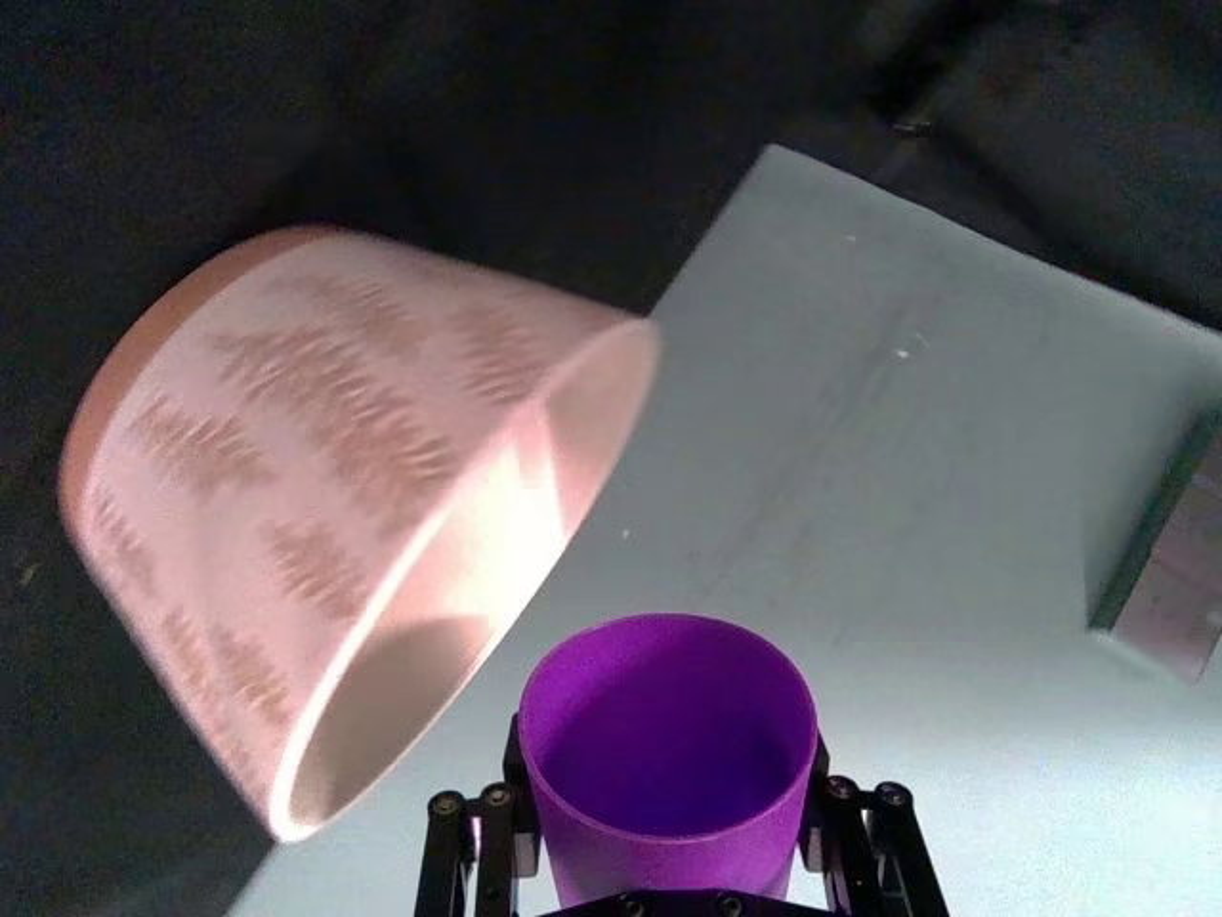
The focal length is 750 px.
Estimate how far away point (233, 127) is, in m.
0.139
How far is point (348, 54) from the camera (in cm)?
15.2
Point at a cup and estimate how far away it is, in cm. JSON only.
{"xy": [337, 457], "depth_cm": 12.1}
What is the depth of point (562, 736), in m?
0.157
